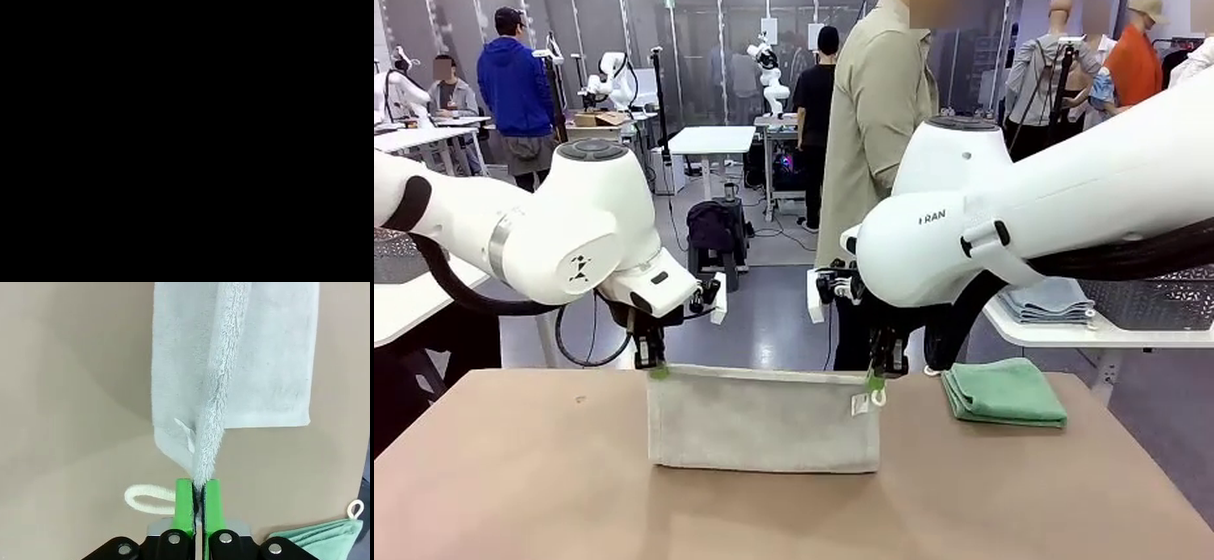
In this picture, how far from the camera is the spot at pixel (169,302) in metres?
0.28 metres
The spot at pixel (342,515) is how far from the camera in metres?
0.41 metres
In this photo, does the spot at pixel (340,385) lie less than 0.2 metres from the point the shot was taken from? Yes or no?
No
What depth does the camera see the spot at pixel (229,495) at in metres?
0.36 metres
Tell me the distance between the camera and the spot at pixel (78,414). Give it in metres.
0.30 metres
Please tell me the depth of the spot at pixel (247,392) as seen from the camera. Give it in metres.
0.33 metres
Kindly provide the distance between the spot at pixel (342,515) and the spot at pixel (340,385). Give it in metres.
0.20 metres
